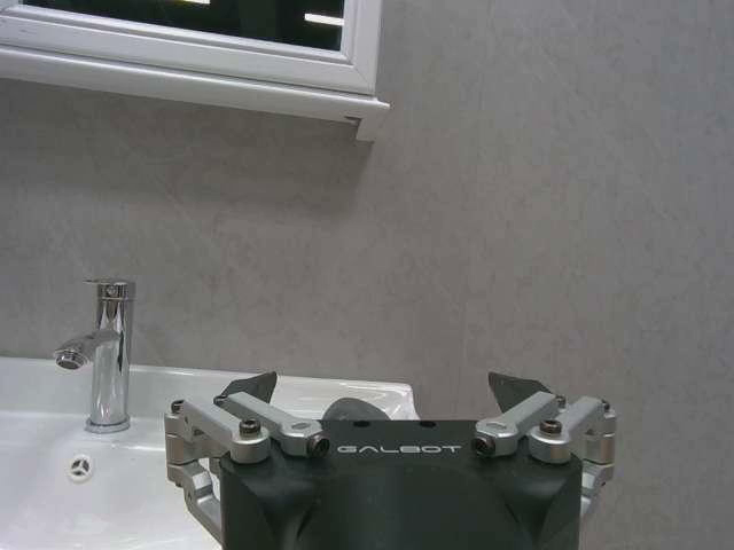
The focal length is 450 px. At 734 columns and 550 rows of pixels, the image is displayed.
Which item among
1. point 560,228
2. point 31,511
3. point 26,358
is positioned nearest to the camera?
point 31,511

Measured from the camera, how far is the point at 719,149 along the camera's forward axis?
75.0 cm

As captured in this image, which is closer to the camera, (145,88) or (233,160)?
(145,88)

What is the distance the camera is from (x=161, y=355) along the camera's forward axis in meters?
0.643

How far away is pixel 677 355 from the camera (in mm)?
734

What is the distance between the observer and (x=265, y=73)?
0.554 metres

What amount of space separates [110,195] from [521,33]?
67.9 cm

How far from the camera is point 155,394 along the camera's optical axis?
2.023ft

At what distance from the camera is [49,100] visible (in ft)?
2.066

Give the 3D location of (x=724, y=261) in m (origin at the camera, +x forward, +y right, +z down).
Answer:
(0.747, 0.613, -0.029)

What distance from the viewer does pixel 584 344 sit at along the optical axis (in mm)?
717

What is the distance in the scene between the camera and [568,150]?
720mm

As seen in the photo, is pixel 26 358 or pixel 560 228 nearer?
pixel 26 358

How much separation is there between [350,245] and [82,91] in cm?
44.3

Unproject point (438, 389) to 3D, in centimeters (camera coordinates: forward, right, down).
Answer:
(69.0, 12.0, 17.0)

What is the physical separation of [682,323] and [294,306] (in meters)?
0.639

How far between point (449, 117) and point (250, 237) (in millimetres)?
358

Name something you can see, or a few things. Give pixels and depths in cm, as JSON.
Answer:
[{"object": "dark towel", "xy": [343, 410], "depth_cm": 55.1}]
